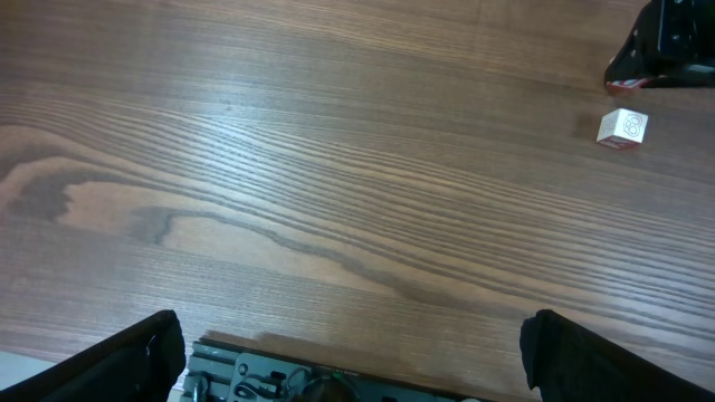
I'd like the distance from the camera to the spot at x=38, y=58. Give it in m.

Approximately 0.425 metres.

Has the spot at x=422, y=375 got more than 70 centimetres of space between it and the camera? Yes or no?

no

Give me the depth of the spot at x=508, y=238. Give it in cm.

It's about 39.0 centimetres away.

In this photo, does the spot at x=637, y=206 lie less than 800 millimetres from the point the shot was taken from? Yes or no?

yes

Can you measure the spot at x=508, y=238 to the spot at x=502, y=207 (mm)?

~34 millimetres

